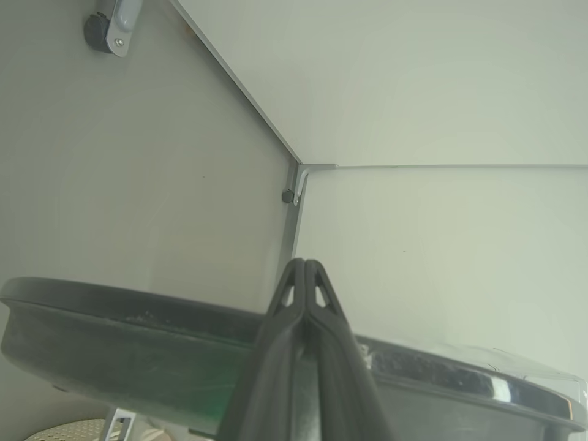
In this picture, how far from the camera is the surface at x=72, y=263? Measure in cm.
Estimated at 52.1 centimeters.
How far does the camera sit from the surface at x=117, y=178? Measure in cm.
That's 60.9 centimeters.
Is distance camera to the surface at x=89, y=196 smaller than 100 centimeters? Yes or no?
yes
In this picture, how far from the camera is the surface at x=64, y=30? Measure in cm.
Somewhere near 50.6 centimeters.
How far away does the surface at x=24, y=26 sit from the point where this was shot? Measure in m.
It's 0.445 meters away.
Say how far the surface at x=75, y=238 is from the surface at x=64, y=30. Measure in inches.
Approximately 14.4 inches.
